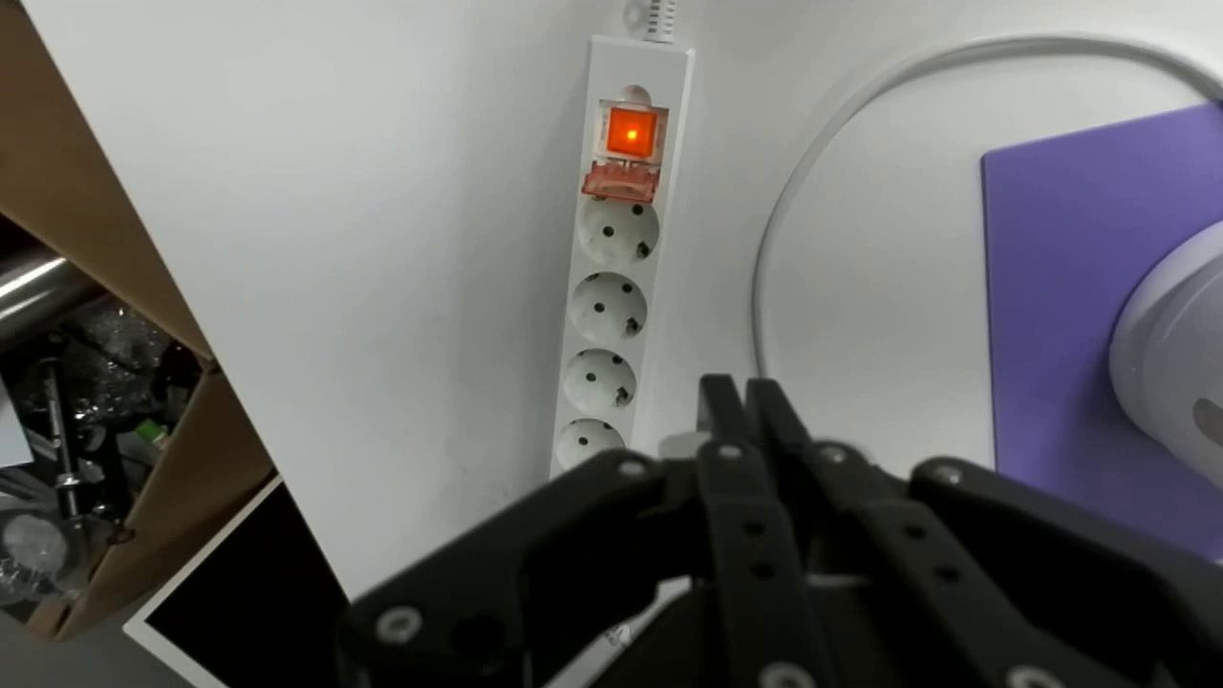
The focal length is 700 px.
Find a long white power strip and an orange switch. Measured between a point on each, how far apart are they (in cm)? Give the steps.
Long white power strip: pixel (638, 84), depth ≈ 31.2 cm
Orange switch: pixel (631, 122), depth ≈ 31.8 cm
Gap across the image ≈ 1.6 cm
Depth gap = 31.8 - 31.2 = 0.6 cm
Straight-line distance = √(gap across the image² + depth gap²) = √(1.6² + 0.6²) = 1.7 cm
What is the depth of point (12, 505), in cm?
85.8
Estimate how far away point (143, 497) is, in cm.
82.3
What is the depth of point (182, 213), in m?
0.411
